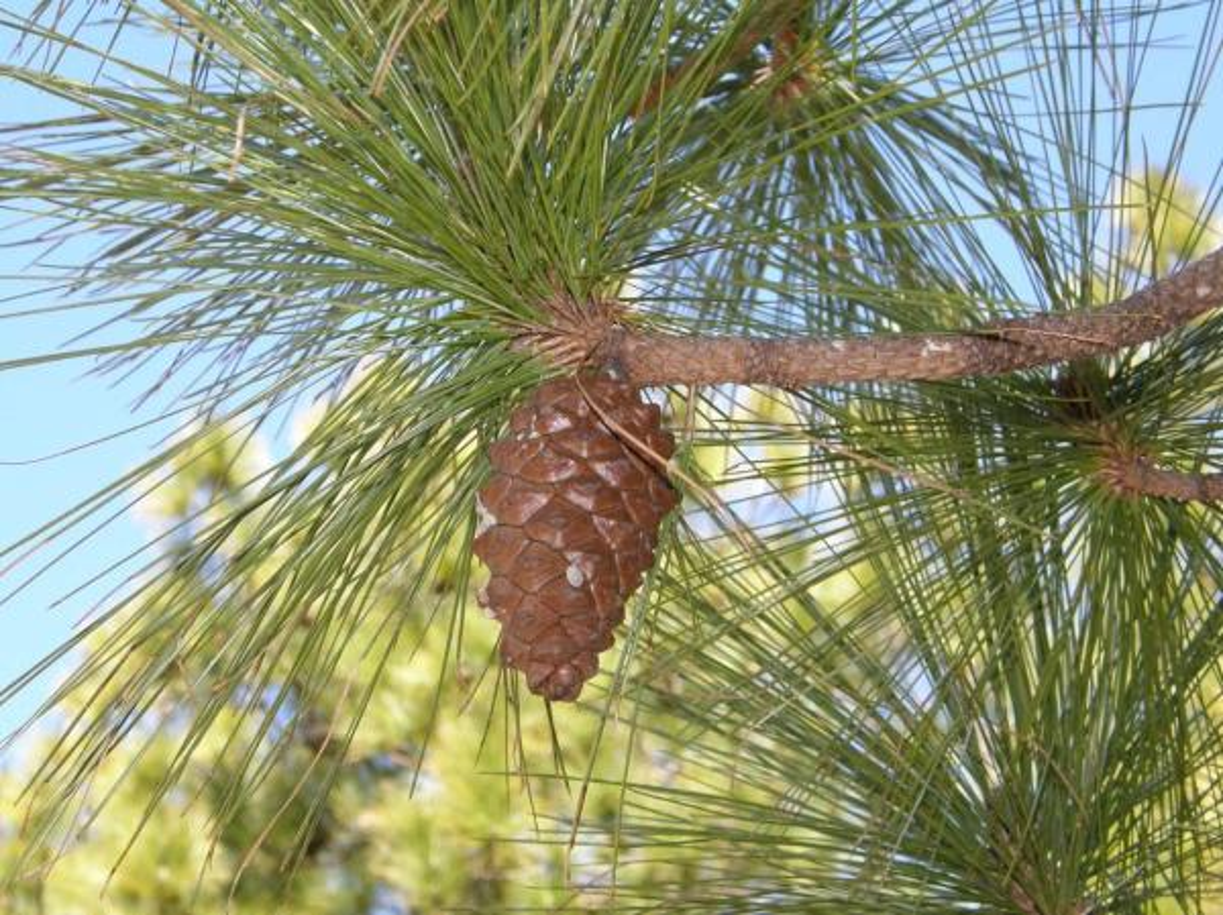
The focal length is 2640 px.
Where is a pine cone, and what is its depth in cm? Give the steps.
Location: (569, 526)
Edge pixels: (541, 693), (598, 380)
Size in pixels = √((598 − 541)² + (693 − 380)²) = 318 px
Physical size ≈ 10.5 cm
Distance from the camera = focal length × physical size ÷ size in pixels = 2640 × 10.5 ÷ 318 = 87.2 cm
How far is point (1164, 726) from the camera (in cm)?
104.5
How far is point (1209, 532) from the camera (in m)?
1.055
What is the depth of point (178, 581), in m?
0.857
